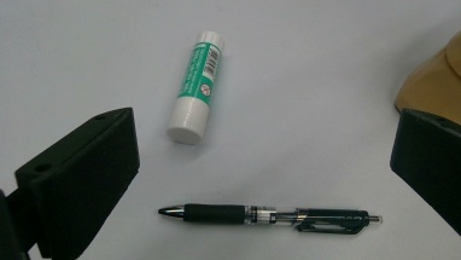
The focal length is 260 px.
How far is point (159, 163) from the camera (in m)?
0.18
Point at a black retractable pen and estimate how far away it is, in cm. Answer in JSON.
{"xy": [269, 217], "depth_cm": 16.9}
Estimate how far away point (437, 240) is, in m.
0.19
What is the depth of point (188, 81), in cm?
19.5
